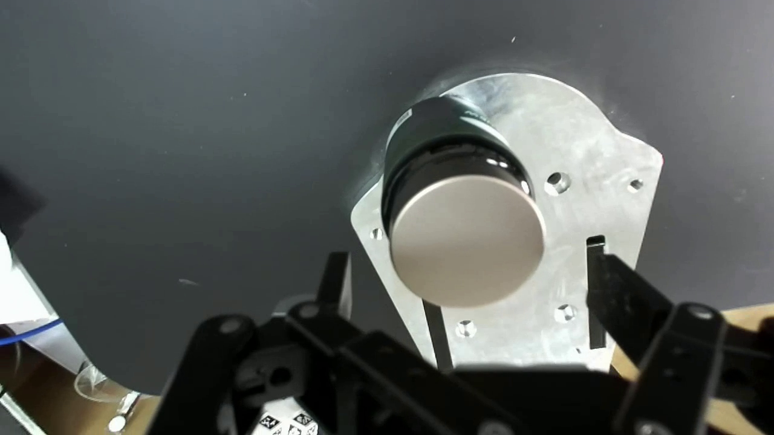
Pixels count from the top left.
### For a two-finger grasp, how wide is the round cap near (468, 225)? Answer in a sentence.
The breadth of the round cap near (468, 225) is about 5.3 centimeters.

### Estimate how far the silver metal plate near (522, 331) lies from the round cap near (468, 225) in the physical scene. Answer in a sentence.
In the real scene, the round cap near (468, 225) and the silver metal plate near (522, 331) are separated by 19.1 centimeters, point to point.

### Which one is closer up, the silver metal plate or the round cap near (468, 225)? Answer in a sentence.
Between the silver metal plate and the round cap near (468, 225), the one closer to the camera is the round cap.

